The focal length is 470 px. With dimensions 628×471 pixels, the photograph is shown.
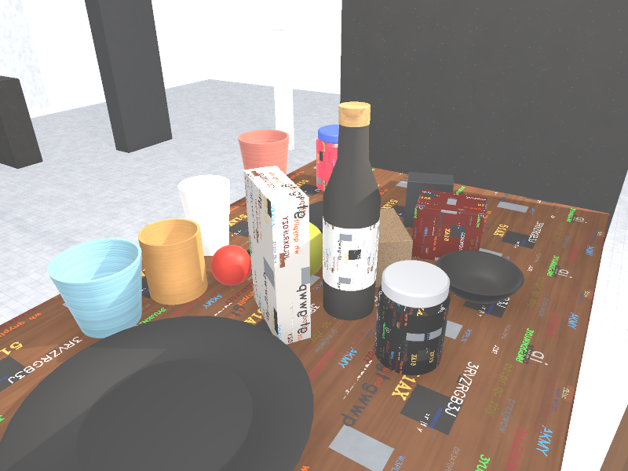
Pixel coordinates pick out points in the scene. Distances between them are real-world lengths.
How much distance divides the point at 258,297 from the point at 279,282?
9.3cm

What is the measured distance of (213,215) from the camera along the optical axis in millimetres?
622

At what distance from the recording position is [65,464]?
14.29 inches

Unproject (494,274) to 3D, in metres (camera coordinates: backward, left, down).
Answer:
(-0.588, -0.225, 0.049)

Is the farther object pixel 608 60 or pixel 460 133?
pixel 460 133

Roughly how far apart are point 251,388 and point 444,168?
0.714m

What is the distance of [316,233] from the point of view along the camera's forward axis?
0.575 m

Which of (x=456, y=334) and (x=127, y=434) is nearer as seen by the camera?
(x=127, y=434)

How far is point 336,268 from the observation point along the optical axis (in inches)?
19.66

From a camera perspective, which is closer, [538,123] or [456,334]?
[456,334]

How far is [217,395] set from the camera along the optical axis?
1.399ft

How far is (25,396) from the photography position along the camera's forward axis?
1.420ft

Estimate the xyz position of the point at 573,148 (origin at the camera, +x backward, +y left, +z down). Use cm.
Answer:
(-85.0, -46.8, -15.7)

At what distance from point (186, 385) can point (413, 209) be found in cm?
42.3

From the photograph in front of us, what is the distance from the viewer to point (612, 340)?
1685mm

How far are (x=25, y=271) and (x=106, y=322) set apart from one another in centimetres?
197.1

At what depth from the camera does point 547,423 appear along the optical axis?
1.315ft
